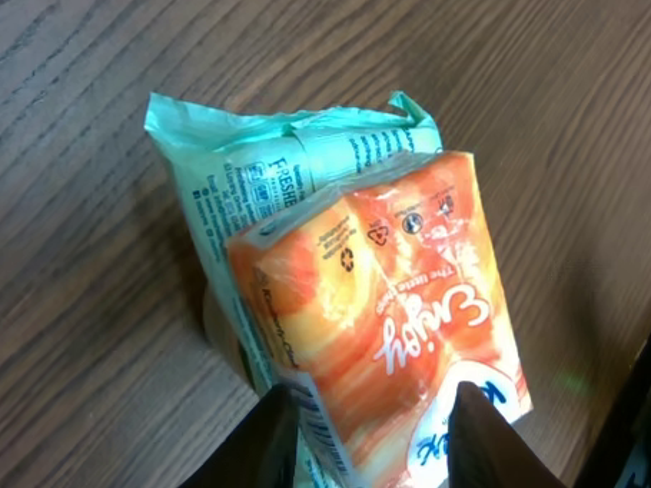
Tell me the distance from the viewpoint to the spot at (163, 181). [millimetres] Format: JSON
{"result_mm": 201}
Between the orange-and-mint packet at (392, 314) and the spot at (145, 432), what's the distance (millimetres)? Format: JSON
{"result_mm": 156}
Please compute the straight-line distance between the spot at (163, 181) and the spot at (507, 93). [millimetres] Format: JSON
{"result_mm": 212}
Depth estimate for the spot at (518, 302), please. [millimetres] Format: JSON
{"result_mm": 301}
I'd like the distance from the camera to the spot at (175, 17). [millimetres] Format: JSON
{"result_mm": 198}
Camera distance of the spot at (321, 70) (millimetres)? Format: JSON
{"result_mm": 229}
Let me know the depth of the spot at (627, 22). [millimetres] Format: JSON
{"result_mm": 337}
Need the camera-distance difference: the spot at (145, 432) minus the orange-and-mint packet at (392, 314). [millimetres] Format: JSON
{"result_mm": 108}
